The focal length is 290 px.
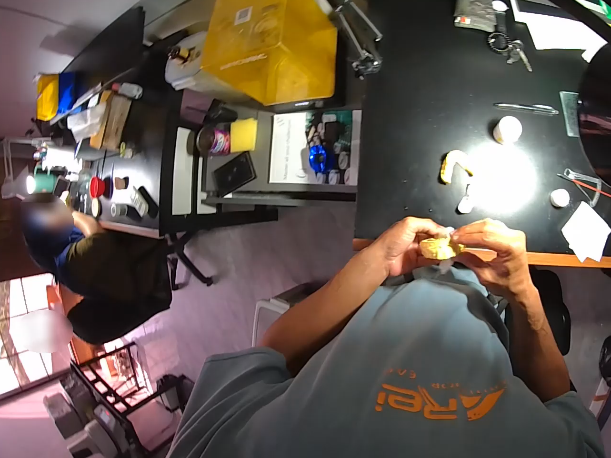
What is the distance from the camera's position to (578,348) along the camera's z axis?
95.8cm

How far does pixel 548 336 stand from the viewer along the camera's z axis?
28.8 centimetres

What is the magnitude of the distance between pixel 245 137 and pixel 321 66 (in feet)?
1.126

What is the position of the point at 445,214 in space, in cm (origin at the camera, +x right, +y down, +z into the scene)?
(26.4, -2.8, 50.7)

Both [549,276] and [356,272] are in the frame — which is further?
[549,276]

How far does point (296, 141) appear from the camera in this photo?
82.3 cm

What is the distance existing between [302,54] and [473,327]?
28.75 inches

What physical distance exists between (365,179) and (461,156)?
197mm

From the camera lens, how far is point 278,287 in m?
1.572

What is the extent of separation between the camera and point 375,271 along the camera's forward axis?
1.369 feet

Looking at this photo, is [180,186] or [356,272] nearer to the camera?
[356,272]

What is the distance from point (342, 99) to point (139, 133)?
2.340 feet

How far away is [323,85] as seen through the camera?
67.7 cm

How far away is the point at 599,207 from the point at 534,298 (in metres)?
0.317

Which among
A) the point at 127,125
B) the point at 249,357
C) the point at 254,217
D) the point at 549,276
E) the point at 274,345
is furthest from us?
the point at 254,217

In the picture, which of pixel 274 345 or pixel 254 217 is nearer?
pixel 274 345

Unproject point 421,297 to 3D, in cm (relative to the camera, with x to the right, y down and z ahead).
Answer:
(15.8, 9.7, 37.3)

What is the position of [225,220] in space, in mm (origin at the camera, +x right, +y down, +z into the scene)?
(-442, -47, 1575)

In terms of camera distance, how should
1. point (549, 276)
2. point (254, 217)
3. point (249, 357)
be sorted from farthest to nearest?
point (254, 217), point (549, 276), point (249, 357)

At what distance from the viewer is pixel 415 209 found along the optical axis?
21.19 inches

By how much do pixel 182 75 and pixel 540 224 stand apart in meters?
0.920

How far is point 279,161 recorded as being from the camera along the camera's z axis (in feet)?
2.791

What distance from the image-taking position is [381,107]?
549mm
